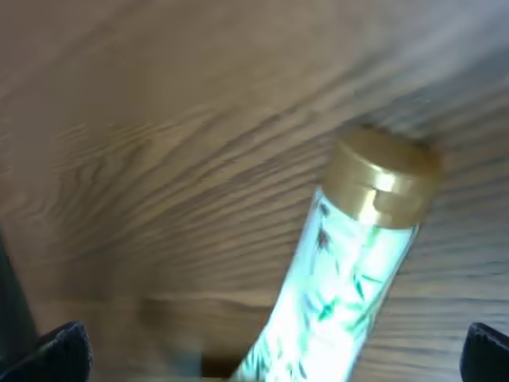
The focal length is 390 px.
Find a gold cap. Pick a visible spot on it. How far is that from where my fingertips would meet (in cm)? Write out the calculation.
Where the fingertips would meet: at (273, 343), depth ~ 9.5 cm
Gold cap: at (385, 172), depth ~ 15.1 cm
Forward = object depth - fingertip depth = 15.1 - 9.5 = 5.6 cm
Right of the fingertips ~ 4.4 cm
Down from the fingertips ~ -4.6 cm
Straight-line distance = sqrt(forward**2 + right**2 + down**2) = sqrt(5.6**2 + 4.4**2 + (-4.6)**2) = 8.5 cm
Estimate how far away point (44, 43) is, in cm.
31.6
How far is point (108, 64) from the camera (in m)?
0.283
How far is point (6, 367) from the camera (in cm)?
6.8
